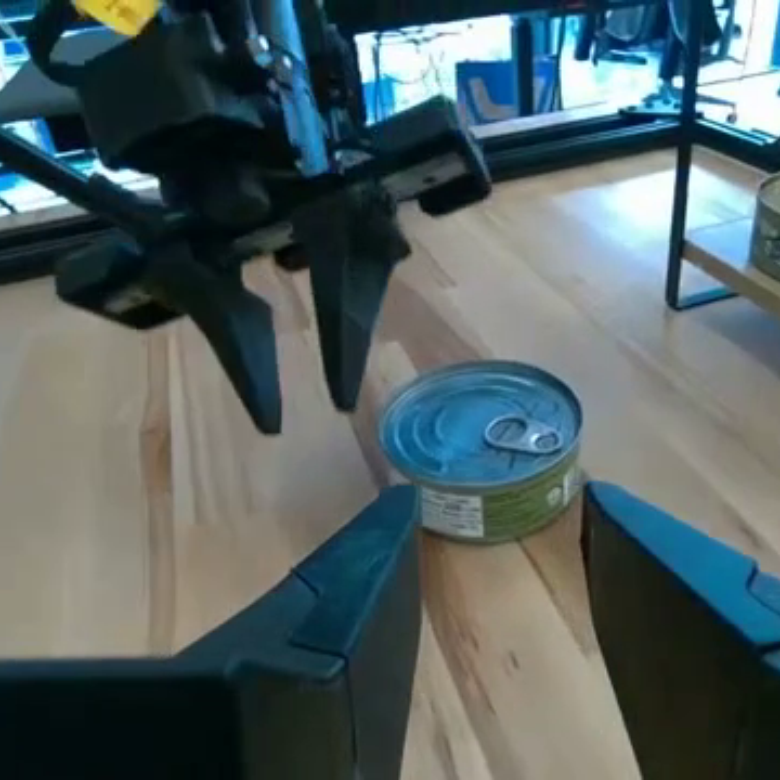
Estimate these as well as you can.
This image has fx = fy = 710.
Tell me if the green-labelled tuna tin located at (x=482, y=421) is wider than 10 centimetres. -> No.
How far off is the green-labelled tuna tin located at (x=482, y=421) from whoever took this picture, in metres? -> Around 0.295 metres.
